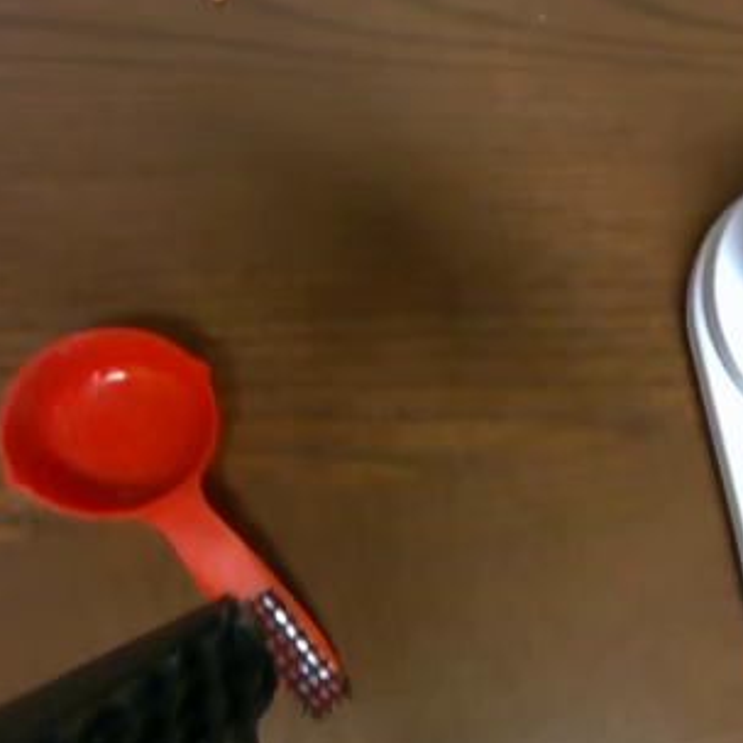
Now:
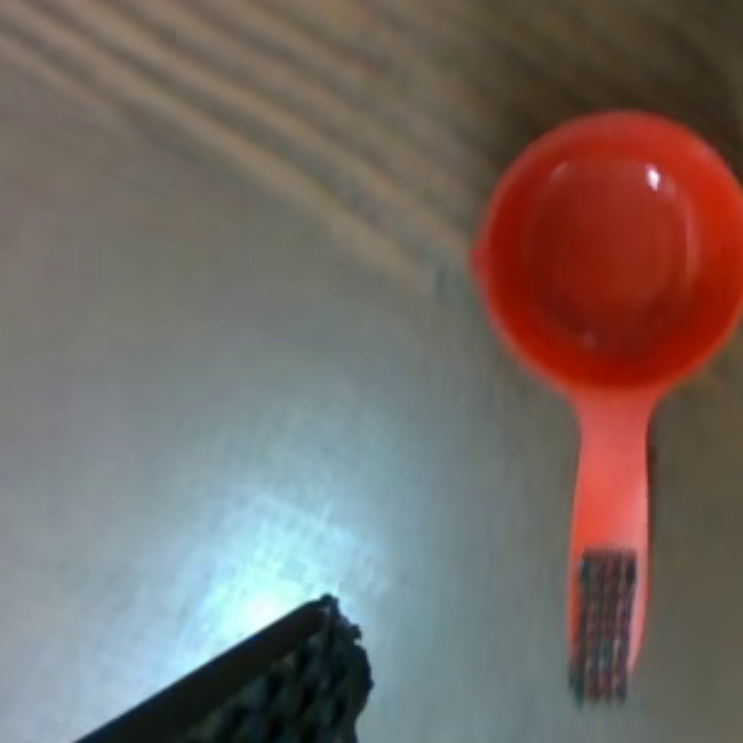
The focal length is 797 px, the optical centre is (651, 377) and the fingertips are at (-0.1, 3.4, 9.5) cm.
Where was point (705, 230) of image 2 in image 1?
[173, 381]
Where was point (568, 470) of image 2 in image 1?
[170, 558]
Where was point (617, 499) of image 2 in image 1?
[219, 560]
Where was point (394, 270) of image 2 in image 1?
out of view
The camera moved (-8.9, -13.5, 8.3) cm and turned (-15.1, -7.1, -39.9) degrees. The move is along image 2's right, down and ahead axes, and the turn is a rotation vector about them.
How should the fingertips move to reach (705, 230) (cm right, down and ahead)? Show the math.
Match in image 1: (173, 381)
Lens distortion: small
Corrected for the turn = (173, 381) rotated by (15.1, 7.1, 39.9) degrees = (439, -99)
Shift in y = -99 - 230 = -329 px
Pixels from centre = -99 - 377 = -476 px
Depth = (focal length * move down - pixels from centre * move ahead) / shift = (797 * (-13.5) - (-476) * 8.3) / (-329) = (-10759.5 - (-3950.8)) / (-329) = -6808.7 / (-329) = 20.7 cm
Right of the camera = (x - centre x) * depth / focal length = (705 - 651) * 20.7 / 797 = 1.4 cm
Down from the camera = (y - centre y) * depth / focal length = (230 - 377) * 20.7 / 797 = -3.8 cm
From the fingertips = (right, down, depth) - fingertips = (1.4, -3.8, 20.7) - (-0.1, 3.4, 9.5) = (1.5, -7.2, 11.2) cm
Between the fingers? no
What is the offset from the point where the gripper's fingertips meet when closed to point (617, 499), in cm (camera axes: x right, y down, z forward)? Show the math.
Match in image 1: (219, 560)
Lens distortion: small
Corrected for the turn = (219, 560) rotated by (15.1, 7.1, 39.9) degrees = (379, 85)
Shift in y = 85 - 499 = -414 px
Pixels from centre = 85 - 377 = -292 px
Depth = (focal length * move down - pixels from centre * move ahead) / shift = (797 * (-13.5) - (-292) * 8.3) / (-414) = (-10759.5 - (-2423.6)) / (-414) = -8335.9 / (-414) = 20.1 cm
Right of the camera = (x - centre x) * depth / focal length = (617 - 651) * 20.1 / 797 = -0.9 cm
Down from the camera = (y - centre y) * depth / focal length = (499 - 377) * 20.1 / 797 = 3.1 cm
From the fingertips = (right, down, depth) - fingertips = (-0.9, 3.1, 20.1) - (-0.1, 3.4, 9.5) = (-0.8, -0.3, 10.6) cm
Between the fingers? no
